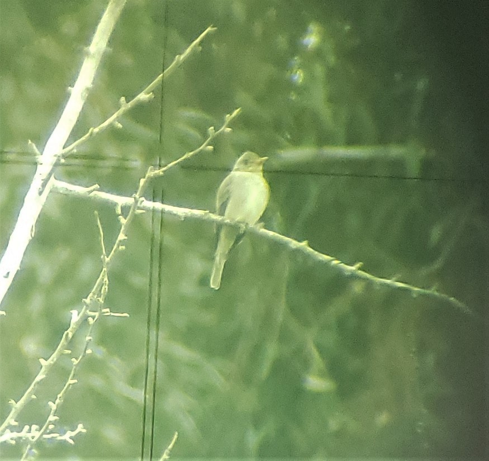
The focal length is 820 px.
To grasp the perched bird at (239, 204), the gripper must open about 4.7 cm.
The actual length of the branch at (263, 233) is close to 42.5 cm.
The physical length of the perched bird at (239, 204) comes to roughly 13.7 cm.
